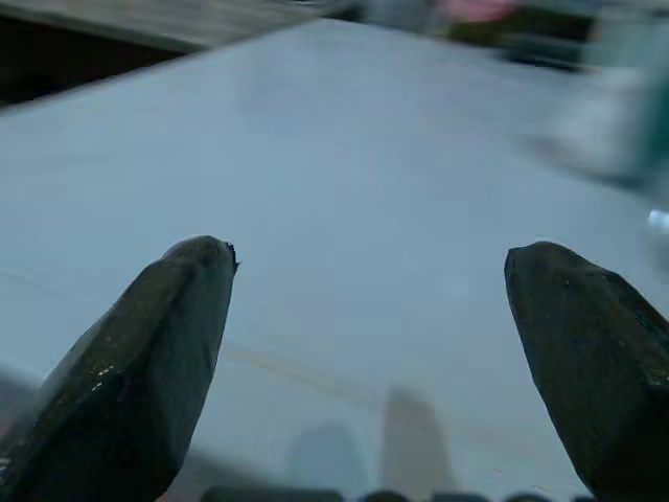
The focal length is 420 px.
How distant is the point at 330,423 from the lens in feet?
0.465

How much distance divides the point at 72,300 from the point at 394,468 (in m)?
0.135

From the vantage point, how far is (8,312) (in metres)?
0.156

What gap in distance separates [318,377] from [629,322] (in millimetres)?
108

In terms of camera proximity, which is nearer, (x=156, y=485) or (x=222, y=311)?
(x=156, y=485)

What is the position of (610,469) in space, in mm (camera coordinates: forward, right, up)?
(68, 44, -36)

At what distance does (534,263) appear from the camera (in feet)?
0.298

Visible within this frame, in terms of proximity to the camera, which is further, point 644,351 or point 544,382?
point 544,382

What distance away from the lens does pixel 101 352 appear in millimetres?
60

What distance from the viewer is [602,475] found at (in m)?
0.069

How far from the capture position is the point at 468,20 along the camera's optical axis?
2.844ft

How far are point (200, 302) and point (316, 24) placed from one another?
2.732ft

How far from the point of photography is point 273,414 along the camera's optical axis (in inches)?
5.50

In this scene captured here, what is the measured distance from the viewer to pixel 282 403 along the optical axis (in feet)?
0.470

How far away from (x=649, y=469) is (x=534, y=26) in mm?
977

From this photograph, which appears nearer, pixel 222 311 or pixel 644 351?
pixel 644 351

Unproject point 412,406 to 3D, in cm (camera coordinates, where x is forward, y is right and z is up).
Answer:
(14.9, 2.7, -5.8)

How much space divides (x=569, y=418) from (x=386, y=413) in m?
0.080

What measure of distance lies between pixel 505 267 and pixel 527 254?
0.049 feet

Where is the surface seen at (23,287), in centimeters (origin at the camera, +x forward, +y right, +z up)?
(16.8, -12.4, -1.8)

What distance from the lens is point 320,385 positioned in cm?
15.1
